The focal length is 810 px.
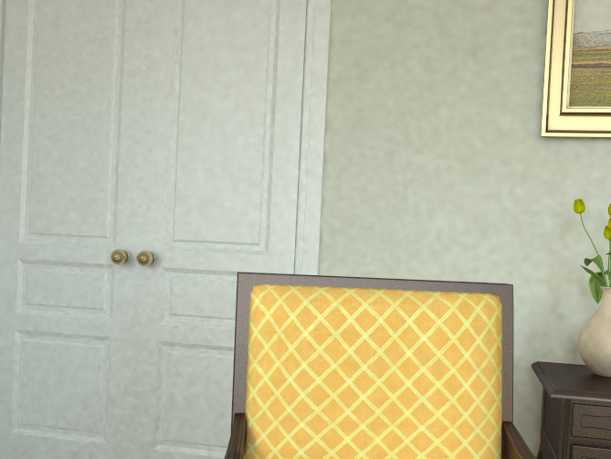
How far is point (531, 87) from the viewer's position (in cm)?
325

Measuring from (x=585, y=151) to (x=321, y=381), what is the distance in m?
1.83

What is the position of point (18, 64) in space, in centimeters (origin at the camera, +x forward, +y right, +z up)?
(367, -132, 76)

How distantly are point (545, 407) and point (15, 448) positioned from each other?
2334 mm

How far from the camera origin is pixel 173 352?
11.5 feet

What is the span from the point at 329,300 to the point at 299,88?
5.66 feet

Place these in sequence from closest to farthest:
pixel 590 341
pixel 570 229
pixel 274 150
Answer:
1. pixel 590 341
2. pixel 570 229
3. pixel 274 150

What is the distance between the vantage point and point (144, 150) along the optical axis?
3550 millimetres

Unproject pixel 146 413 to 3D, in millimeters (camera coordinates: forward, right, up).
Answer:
(3522, -702, -814)

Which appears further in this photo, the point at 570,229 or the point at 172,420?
the point at 172,420

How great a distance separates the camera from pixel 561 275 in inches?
126

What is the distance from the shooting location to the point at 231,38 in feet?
11.5

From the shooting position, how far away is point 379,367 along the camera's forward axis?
6.12 feet

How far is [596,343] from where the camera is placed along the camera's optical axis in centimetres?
270

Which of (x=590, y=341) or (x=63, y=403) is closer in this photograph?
(x=590, y=341)

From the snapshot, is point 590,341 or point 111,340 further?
point 111,340

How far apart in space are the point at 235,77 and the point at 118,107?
0.55m

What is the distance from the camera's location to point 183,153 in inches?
139

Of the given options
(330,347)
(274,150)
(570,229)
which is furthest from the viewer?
(274,150)

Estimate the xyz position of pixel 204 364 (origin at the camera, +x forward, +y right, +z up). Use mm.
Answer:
(3483, -440, -585)

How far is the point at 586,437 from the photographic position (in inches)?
95.4

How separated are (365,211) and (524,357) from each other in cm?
85

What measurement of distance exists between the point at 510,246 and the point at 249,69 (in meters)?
1.31
